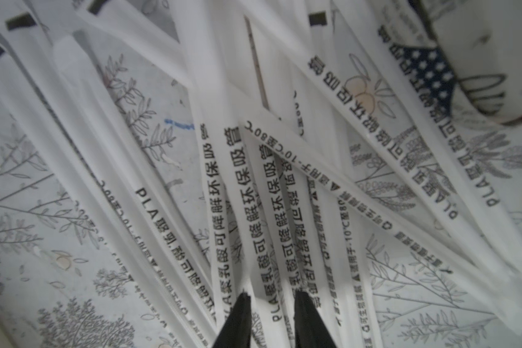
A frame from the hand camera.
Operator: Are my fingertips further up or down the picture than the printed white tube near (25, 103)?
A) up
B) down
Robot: B) down
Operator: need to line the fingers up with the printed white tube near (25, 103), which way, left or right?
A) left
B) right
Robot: A) left
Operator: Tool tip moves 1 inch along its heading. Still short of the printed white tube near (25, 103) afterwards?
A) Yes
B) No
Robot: A) Yes
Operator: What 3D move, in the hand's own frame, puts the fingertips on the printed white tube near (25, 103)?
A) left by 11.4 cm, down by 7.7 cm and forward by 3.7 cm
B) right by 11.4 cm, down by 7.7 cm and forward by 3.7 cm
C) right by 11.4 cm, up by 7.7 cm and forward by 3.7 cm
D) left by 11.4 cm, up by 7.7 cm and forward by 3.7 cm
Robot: D) left by 11.4 cm, up by 7.7 cm and forward by 3.7 cm
